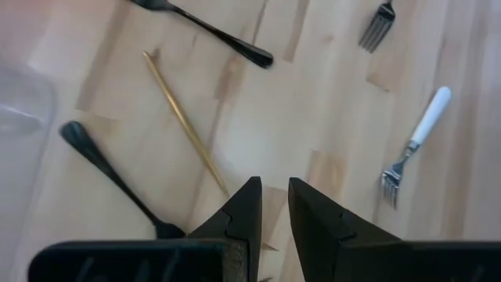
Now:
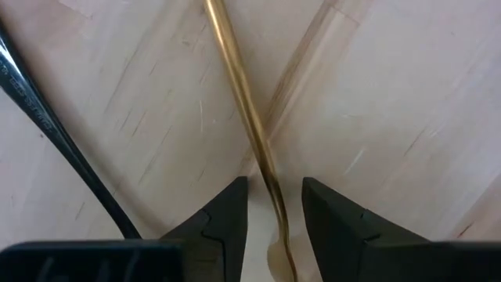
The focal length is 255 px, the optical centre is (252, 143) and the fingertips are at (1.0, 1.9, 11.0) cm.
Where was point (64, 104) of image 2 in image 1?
[114, 162]
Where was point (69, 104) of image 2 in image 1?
[116, 161]
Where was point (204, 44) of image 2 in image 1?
[176, 125]
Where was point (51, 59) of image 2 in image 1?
[107, 143]
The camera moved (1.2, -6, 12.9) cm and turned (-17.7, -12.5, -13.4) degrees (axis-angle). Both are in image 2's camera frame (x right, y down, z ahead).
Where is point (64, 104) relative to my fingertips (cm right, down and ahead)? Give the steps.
Match in image 1: (114, 162)
Lens distortion: small
Corrected for the turn = (114, 162) rotated by (17.7, 12.5, 13.4) degrees = (183, 59)
Parallax in x = 183 - 64 = 119 px
Pixels from centre = 183 - 252 = -69 px
Depth = (focal length * move right - pixels from centre * move ahead) / parallax = (255 * 1.2 - (-69) * 12.9) / 119 = (306 - (-890.1)) / 119 = 1196.1 / 119 = 10.1 cm
Right of the camera ~ -7.6 cm
Down from the camera ~ -1.6 cm
From the fingertips = (right, down, depth) - fingertips = (-7.6, -1.6, 10.1) - (1.0, 1.9, 11.0) = (-8.6, -3.5, -0.9) cm
Between the fingers? no
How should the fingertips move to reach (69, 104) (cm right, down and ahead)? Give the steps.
Match in image 1: (116, 161)
Lens distortion: small
Corrected for the turn = (116, 161) rotated by (17.7, 12.5, 13.4) degrees = (185, 58)
Parallax in x = 185 - 69 = 116 px
Pixels from centre = 185 - 252 = -67 px
Depth = (focal length * move right - pixels from centre * move ahead) / parallax = (255 * 1.2 - (-67) * 12.9) / 116 = (306 - (-864.3)) / 116 = 1170.3 / 116 = 10.1 cm
Right of the camera ~ -7.4 cm
Down from the camera ~ -1.6 cm
From the fingertips = (right, down, depth) - fingertips = (-7.4, -1.6, 10.1) - (1.0, 1.9, 11.0) = (-8.4, -3.5, -0.9) cm
Between the fingers? no
